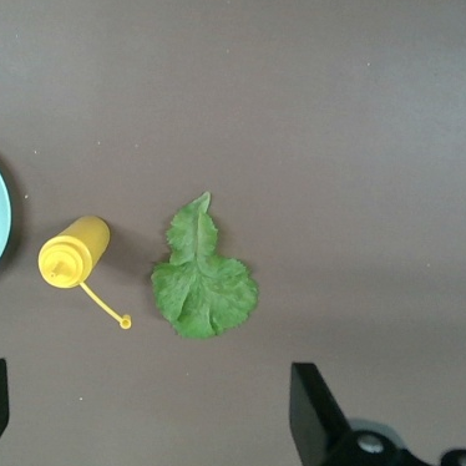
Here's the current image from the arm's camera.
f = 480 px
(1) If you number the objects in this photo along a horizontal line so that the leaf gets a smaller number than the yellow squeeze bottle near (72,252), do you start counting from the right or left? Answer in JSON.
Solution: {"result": "right"}
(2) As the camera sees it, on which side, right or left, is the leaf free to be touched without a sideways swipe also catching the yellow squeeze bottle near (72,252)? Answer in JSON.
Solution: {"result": "right"}
